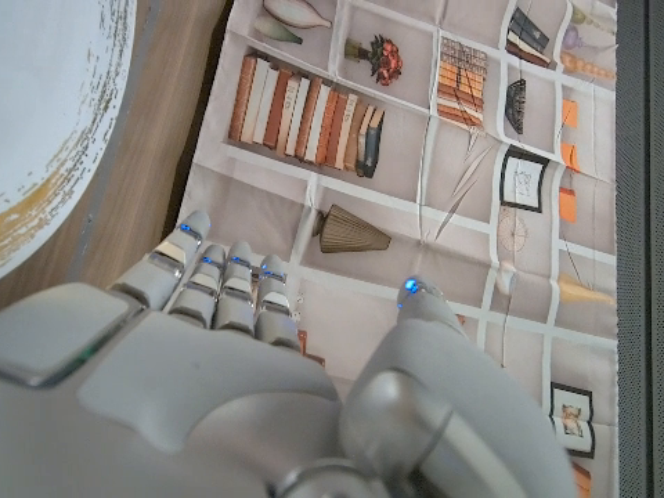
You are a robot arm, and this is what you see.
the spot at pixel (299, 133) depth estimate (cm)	52
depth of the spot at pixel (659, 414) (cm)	114
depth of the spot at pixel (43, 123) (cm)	15
